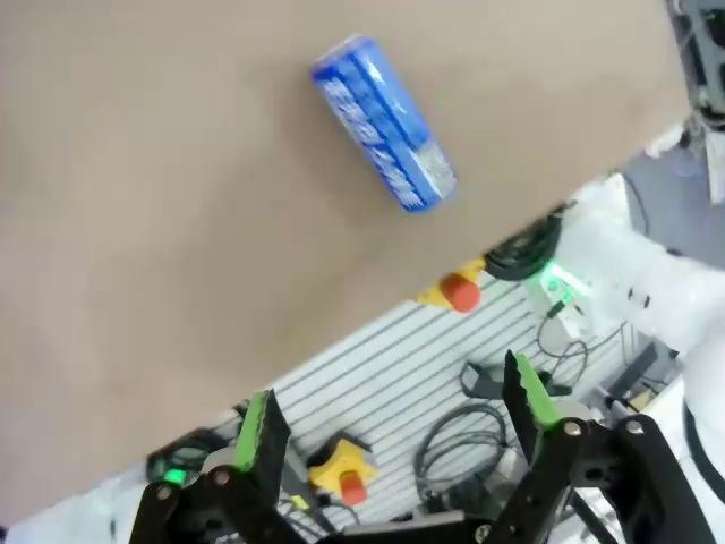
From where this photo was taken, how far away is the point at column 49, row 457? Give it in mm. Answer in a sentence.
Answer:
The point at column 49, row 457 is at a depth of 345mm.
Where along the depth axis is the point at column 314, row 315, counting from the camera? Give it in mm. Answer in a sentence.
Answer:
The distance between the lens and the point at column 314, row 315 is 367mm.
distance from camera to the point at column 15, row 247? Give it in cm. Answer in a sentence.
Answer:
The camera sees the point at column 15, row 247 at a depth of 26.3cm.
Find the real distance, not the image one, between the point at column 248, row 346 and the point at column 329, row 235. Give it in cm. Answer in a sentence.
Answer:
Taking depth into account, the point at column 248, row 346 and the point at column 329, row 235 are 12.5cm apart.
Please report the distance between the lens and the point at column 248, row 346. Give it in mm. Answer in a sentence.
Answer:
The range from the camera to the point at column 248, row 346 is 361mm.
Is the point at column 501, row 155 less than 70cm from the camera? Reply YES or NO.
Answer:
YES
